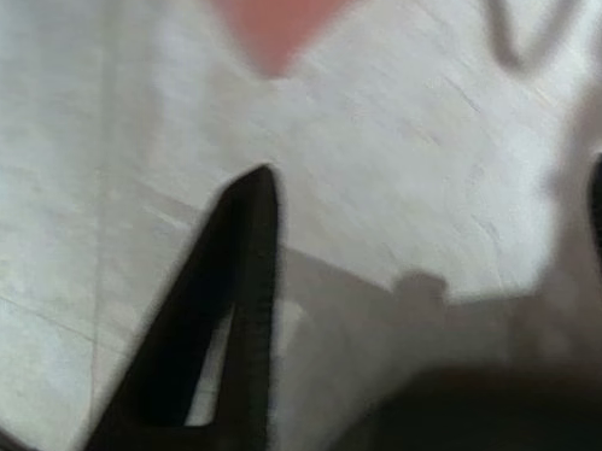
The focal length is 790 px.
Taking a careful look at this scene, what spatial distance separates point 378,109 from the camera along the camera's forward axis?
1.478 feet

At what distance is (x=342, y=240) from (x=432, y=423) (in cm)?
13.4

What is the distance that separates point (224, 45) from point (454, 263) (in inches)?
7.75

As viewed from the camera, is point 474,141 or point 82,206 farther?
point 82,206

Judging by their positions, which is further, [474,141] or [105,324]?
[105,324]

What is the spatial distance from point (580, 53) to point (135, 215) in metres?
0.34

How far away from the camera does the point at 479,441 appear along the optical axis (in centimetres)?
48.0

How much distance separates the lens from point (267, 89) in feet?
1.55

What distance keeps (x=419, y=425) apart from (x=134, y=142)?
0.879 ft

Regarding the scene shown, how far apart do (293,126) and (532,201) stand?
0.495ft

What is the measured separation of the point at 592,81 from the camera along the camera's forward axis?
1.281 ft

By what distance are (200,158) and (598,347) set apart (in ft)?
0.95

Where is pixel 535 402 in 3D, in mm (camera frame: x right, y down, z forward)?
(160, 121, 523)

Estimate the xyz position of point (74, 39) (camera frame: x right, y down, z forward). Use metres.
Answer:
(-0.141, -0.117, 0.505)

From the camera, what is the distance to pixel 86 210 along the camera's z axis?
605mm

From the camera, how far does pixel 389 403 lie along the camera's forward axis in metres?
0.54

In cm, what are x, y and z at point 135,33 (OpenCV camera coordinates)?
(-9.9, -11.7, 48.4)

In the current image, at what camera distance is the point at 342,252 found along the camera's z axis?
1.745ft

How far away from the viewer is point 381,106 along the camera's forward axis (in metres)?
0.45

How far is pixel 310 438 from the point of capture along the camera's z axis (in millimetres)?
673
